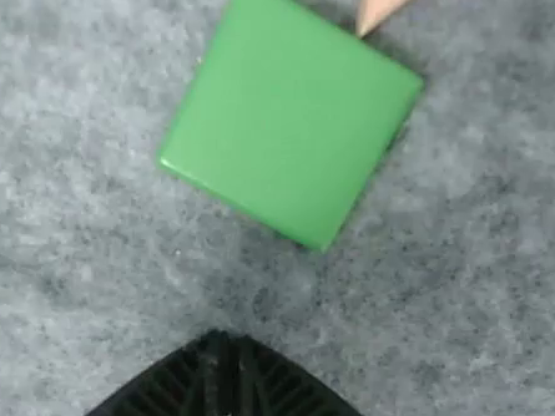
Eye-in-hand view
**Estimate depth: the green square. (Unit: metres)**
0.096 m

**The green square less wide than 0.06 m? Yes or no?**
Yes

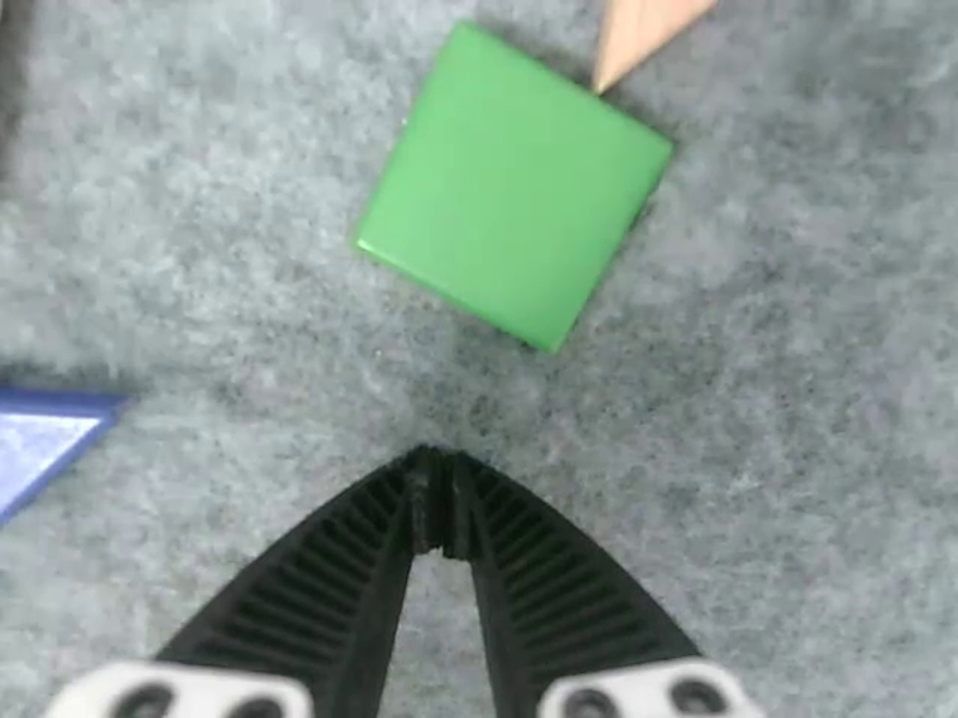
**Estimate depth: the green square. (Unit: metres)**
0.096 m

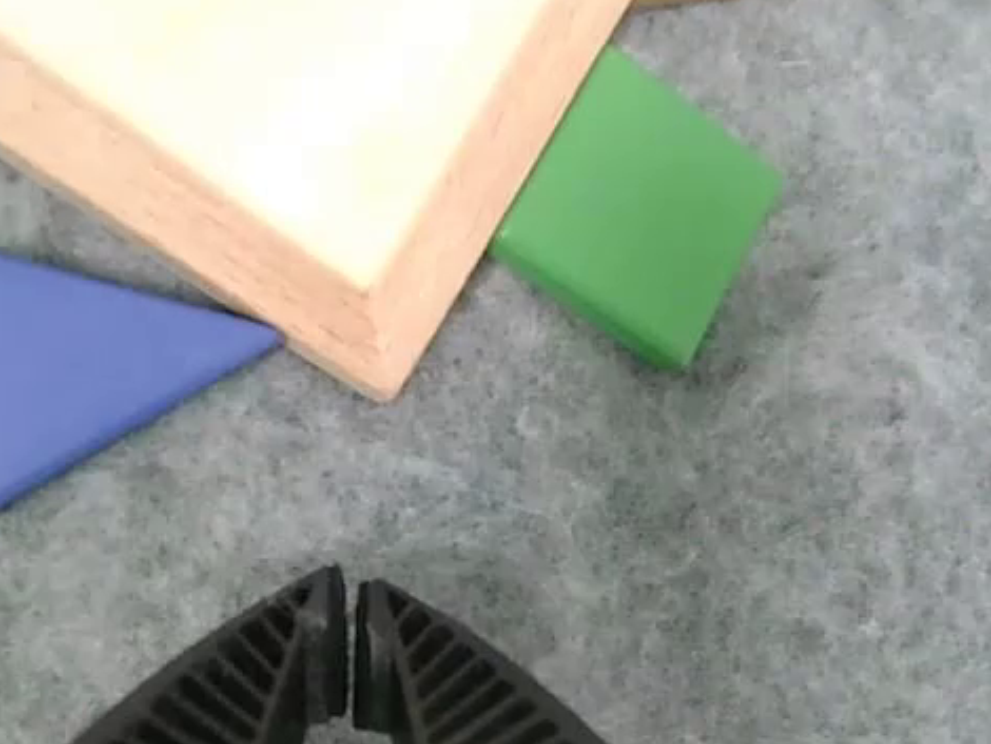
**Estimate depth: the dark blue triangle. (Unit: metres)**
0.114 m

